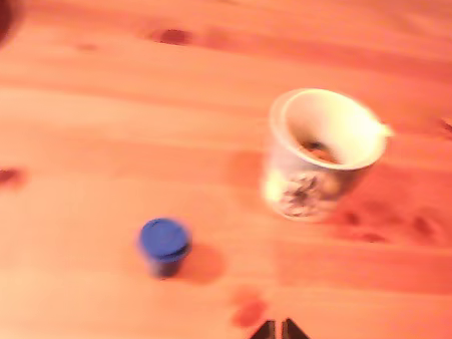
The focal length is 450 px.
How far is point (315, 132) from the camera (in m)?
0.396
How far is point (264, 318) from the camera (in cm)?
33.7
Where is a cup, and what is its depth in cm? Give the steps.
Pixel: (327, 138)
Opposite edges: (266, 201), (352, 99)
Size in pixels = sqrt((352 - 266)^2 + (201 - 99)^2) = 133 px
Real size ≈ 11.0 cm
Distance = focal length * real size / size in pixels = 450 * 11.0 / 133 = 37.2 cm
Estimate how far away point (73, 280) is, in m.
0.324
